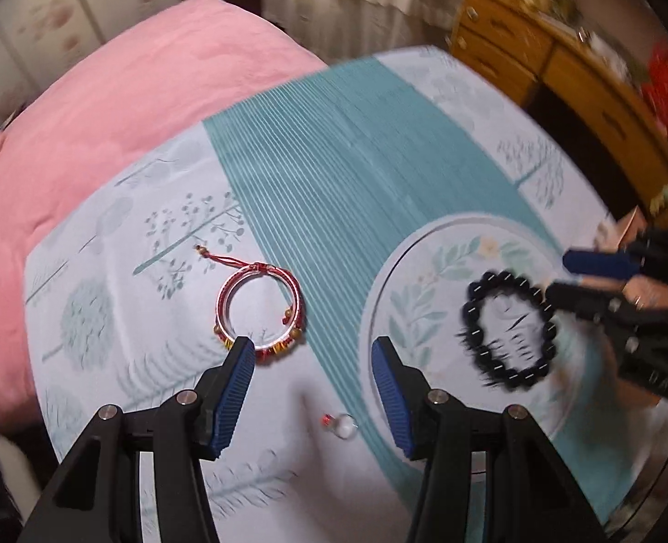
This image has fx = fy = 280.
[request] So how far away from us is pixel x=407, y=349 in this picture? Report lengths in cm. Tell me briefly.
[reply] Pixel x=407, y=349 sits about 17.4 cm away.
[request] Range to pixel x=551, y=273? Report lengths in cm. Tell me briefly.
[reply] It's about 19.2 cm away.
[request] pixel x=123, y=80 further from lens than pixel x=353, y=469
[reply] yes
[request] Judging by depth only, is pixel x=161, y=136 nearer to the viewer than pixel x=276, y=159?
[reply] no
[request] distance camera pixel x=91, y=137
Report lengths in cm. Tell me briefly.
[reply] About 44.1 cm.
